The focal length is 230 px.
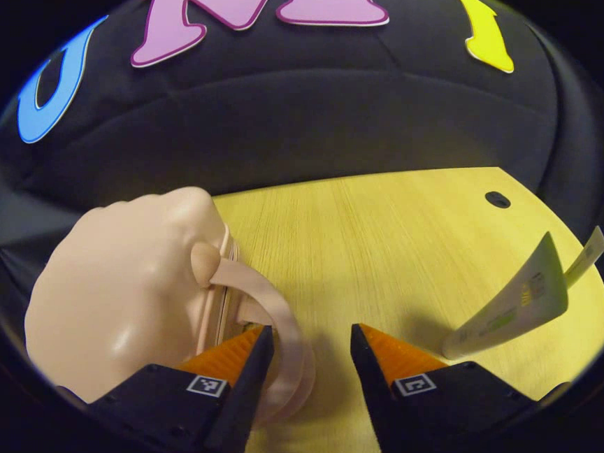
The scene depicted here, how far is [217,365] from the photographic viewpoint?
0.271ft

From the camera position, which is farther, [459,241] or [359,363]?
[459,241]

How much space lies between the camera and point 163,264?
4.99 inches

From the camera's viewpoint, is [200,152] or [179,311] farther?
[200,152]

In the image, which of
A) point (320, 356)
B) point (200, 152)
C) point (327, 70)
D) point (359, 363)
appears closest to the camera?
point (359, 363)

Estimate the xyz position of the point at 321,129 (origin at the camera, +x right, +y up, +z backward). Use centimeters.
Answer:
(2.8, 16.4, -30.5)

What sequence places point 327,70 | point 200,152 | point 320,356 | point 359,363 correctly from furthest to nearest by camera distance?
point 200,152
point 327,70
point 320,356
point 359,363

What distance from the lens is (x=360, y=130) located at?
30.8 cm

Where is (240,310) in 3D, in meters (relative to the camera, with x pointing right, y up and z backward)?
(-0.055, -0.083, -0.179)

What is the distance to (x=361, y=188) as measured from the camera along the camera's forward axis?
0.363 meters

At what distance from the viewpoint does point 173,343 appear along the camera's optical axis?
0.108 meters

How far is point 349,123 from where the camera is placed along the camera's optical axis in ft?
0.976

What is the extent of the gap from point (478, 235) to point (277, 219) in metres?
0.302

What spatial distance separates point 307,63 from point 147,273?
12.08 inches

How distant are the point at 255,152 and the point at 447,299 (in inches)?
13.78

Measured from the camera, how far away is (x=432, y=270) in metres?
0.225

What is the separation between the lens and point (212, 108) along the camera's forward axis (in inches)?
10.15

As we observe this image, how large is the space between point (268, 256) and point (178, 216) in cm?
14.0

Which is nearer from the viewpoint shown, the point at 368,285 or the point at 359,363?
the point at 359,363

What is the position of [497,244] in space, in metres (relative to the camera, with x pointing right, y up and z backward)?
(0.276, -0.029, -0.227)

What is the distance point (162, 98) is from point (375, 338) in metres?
0.394

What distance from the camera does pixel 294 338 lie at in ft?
0.412

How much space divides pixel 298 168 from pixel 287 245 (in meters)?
0.162
